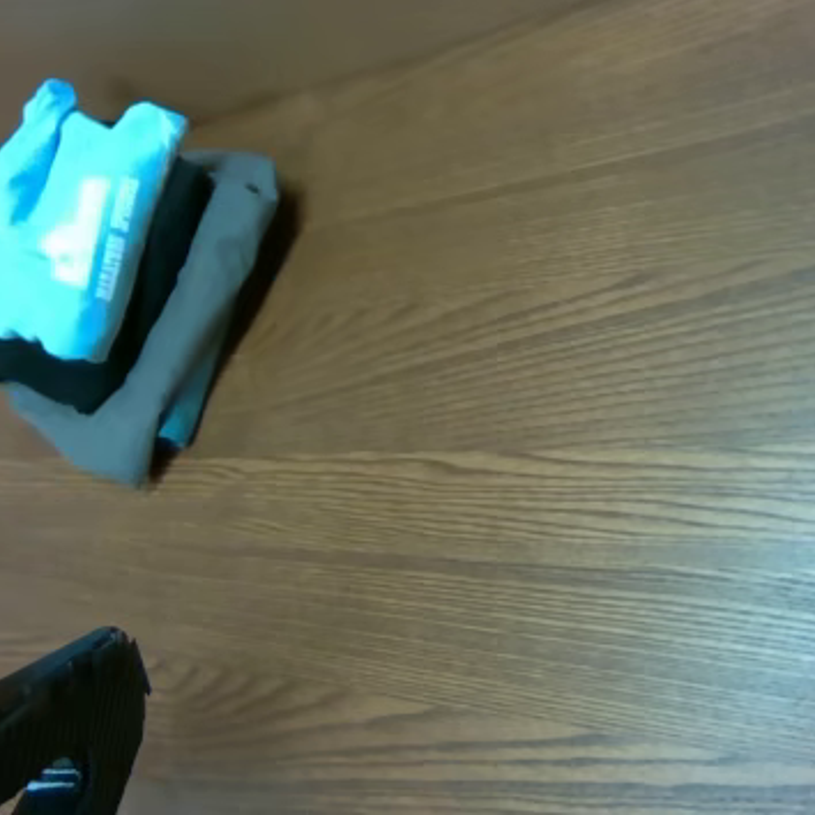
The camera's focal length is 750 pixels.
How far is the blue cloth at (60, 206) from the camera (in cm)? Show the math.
True span ≈ 19.8 cm
Endpoints: (17, 338), (89, 119)
Span in pixels = √((89 − 17)² + (338 − 119)²) = 231 px
Depth = focal length × true span ÷ span in pixels = 750 × 19.8 ÷ 231 = 64.3 cm
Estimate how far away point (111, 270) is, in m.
0.578
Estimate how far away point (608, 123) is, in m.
0.549
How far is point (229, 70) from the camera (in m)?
0.717
